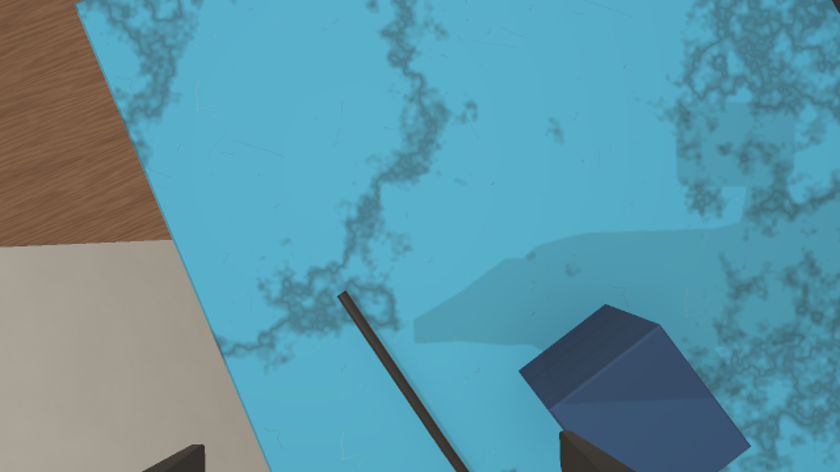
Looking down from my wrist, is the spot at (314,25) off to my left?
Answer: Yes
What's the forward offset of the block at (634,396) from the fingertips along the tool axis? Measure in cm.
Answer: 5.0 cm
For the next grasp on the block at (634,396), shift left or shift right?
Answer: Right
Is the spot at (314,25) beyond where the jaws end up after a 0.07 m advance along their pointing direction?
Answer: Yes
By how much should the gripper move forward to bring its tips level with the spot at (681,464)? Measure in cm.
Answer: 5.0 cm
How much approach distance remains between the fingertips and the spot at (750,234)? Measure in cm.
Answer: 10.0 cm
